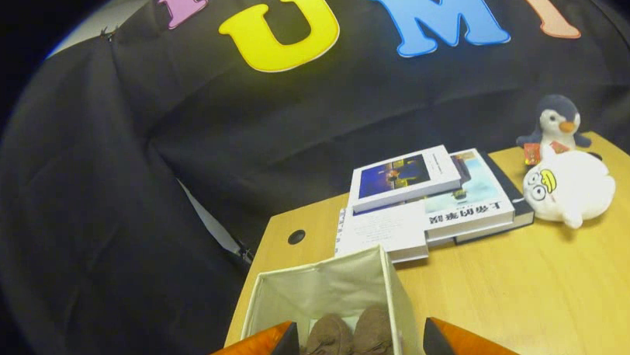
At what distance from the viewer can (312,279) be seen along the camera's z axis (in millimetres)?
324

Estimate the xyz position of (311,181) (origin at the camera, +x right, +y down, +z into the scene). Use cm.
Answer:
(-1.2, 1.4, 82.8)

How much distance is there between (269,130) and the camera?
769 mm

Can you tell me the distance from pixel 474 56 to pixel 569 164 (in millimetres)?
444

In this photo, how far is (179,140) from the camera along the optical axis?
81.3 cm

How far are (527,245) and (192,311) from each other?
35.49 inches

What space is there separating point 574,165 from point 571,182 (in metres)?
0.044

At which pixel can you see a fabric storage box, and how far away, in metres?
(332, 302), 0.346 metres

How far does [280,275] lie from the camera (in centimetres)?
32.9

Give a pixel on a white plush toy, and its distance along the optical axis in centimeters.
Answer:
(571,189), 26.4 centimeters

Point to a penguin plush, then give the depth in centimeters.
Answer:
(555, 123), 32.6 centimeters

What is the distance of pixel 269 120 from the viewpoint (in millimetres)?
755

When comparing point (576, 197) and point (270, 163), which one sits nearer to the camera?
point (576, 197)

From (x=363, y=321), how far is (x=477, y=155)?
0.479m

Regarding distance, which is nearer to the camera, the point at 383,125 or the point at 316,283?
the point at 316,283

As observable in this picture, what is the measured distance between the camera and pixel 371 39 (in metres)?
0.598

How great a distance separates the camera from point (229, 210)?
3.053 feet

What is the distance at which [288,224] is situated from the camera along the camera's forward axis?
2.432 ft

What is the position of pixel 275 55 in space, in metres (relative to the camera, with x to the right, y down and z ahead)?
(-0.128, -0.409, 0.656)
